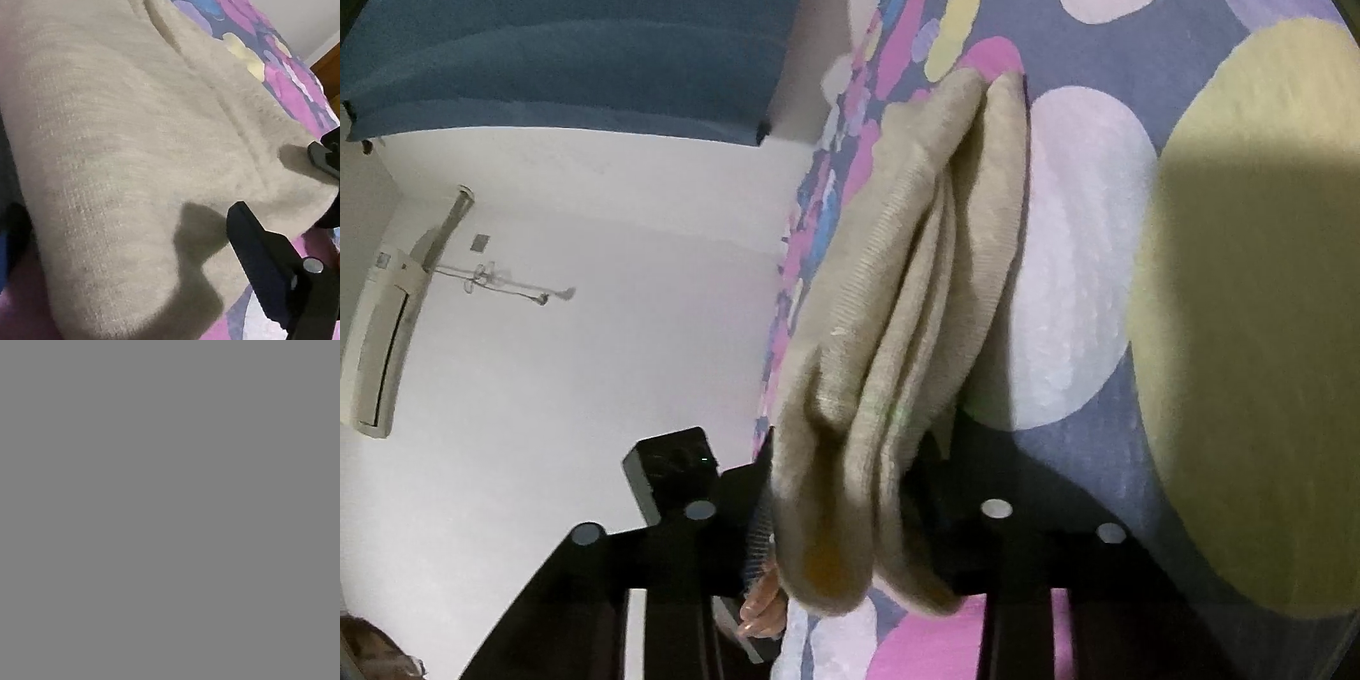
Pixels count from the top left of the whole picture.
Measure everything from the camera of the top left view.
viewer distance to the surface at (58, 115):
9.2 cm.
farther target (the surface at (242, 45), the surface at (81, 87)):
The surface at (242, 45).
the beige knit garment at (125, 105) distance to camera:
11.4 cm.
distance the beige knit garment at (125, 105) to the surface at (81, 87):
2.1 cm.
true distance the surface at (312, 5) to the surface at (58, 115):
180.0 cm.
the surface at (42, 223) z-depth:
8.5 cm.
the surface at (42, 64) z distance from camera:
9.7 cm.
depth of the surface at (312, 5):
136.5 cm.
